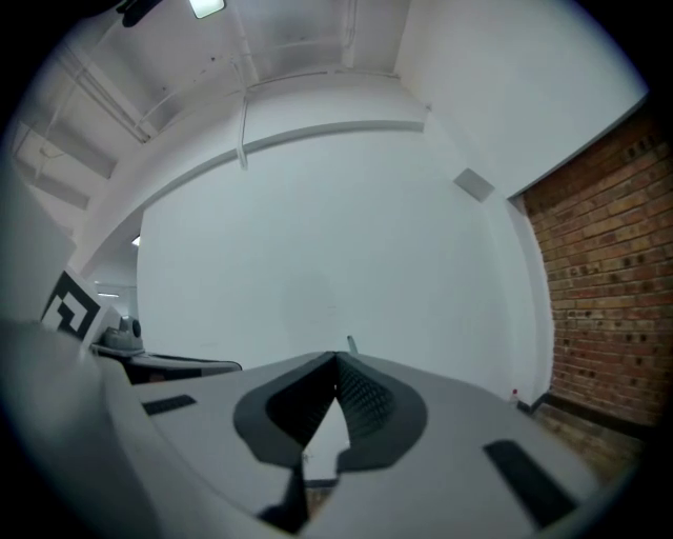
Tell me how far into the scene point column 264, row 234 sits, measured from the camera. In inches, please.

Estimated at 26.8 in.

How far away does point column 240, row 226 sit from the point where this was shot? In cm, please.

Roughly 68.6 cm from the viewpoint.

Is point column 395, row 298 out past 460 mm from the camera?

Yes.

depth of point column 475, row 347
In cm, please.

It's about 59.1 cm away.

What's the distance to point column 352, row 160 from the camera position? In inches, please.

29.4 in.

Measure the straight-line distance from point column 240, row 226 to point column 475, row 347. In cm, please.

Around 130.6 cm, point to point.

